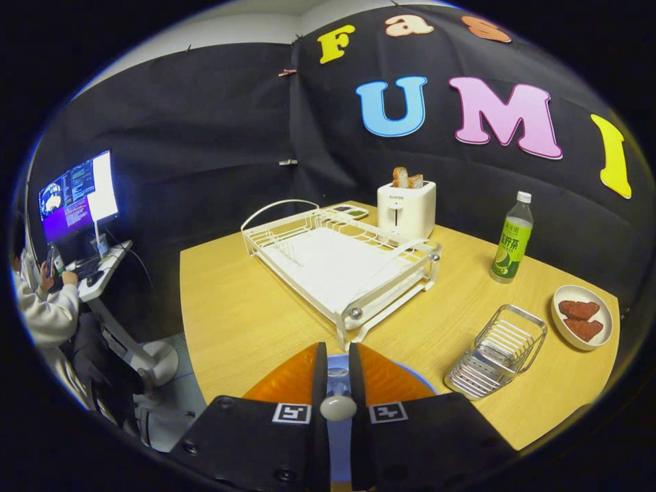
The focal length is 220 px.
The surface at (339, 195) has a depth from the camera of 43 in.
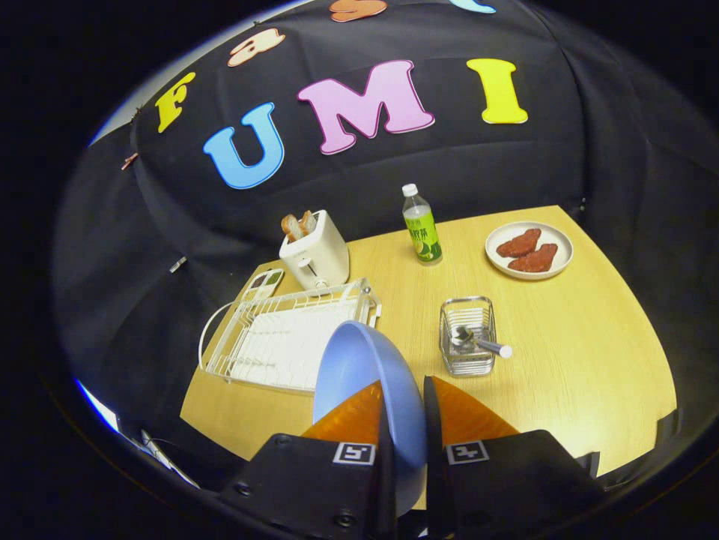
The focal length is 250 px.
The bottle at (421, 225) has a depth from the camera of 19 in.
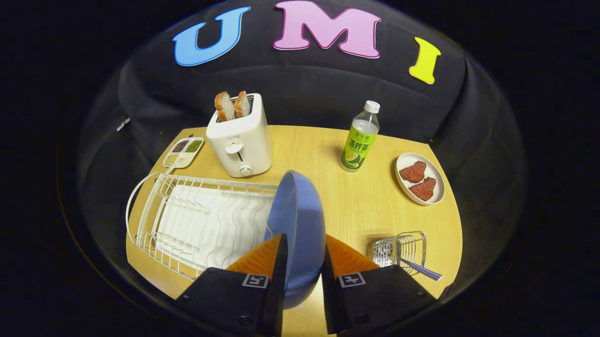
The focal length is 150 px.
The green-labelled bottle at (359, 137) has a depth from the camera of 12 in.
